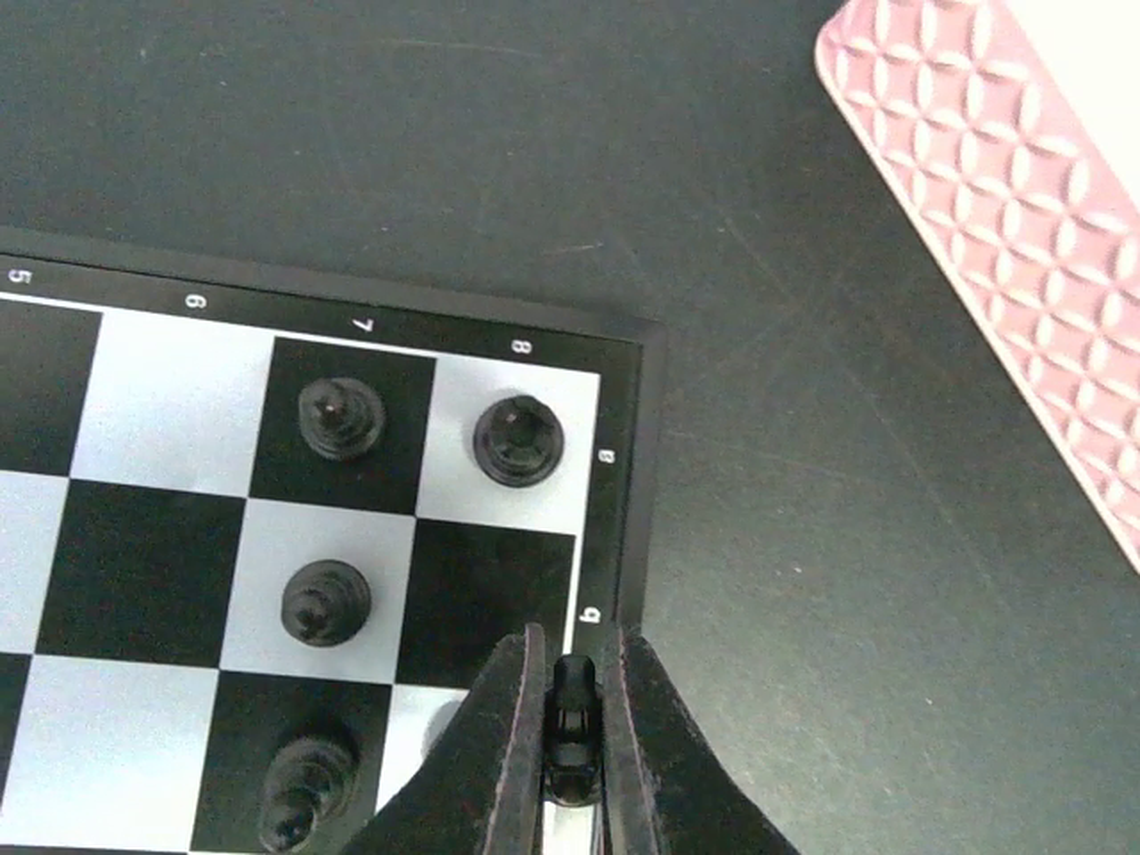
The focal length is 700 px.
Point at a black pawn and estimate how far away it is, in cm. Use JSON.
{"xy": [521, 440], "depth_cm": 13.1}
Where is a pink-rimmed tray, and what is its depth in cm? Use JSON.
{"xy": [948, 93], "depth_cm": 14.7}
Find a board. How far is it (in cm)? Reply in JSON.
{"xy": [168, 497], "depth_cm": 12.8}
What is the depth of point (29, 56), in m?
0.149
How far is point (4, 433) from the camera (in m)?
0.126
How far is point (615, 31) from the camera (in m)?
0.169
